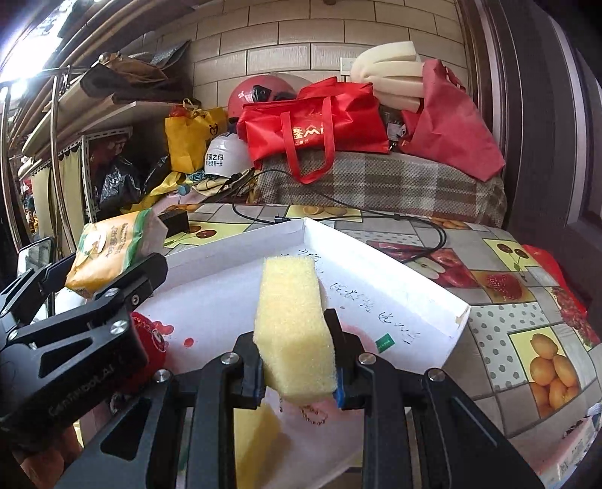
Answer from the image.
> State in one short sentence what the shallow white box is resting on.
The white box is on a table covered with a patterned, fruit-printed cloth.
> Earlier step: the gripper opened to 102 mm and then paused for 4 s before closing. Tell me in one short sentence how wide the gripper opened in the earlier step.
The gripper opened to 102 mm.
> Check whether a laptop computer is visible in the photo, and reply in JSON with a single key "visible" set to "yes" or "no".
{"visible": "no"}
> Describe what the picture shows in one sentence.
A black gripper holds a pale yellow spongy block over a shallow white box on a patterned tabletop, with red bags and helmets in the background.
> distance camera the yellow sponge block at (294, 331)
81 millimetres
